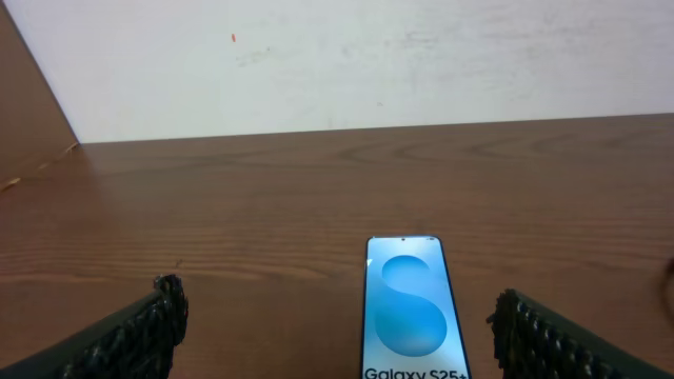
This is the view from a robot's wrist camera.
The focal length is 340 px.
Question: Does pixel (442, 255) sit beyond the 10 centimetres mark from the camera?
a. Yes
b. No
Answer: a.

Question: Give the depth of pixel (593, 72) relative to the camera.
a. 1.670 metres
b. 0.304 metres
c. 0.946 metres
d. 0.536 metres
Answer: d.

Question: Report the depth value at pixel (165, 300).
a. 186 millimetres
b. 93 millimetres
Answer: b.

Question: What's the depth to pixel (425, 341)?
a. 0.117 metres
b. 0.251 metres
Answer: b.

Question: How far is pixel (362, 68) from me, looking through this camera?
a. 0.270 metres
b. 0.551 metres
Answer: b.

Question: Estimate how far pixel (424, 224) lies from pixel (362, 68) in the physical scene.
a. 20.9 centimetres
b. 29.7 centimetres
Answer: b.

